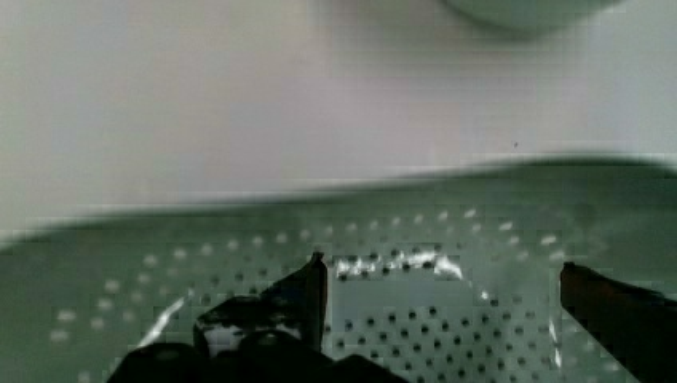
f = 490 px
Operator: From the camera, how far is the point at column 591, row 305 in mm? A rough figure will do.
Robot: around 149 millimetres
Operator: Report the depth value at the point at column 658, row 319. Use mm. A rough figure will do.
Robot: around 120 millimetres
Operator: So how far away from us is the point at column 300, row 300 in this picture in mm? A rough figure will do.
Robot: around 124 millimetres
Operator: Identify whichever of the point at column 642, row 356 and the point at column 305, row 363 lies farther from the camera.
Robot: the point at column 642, row 356
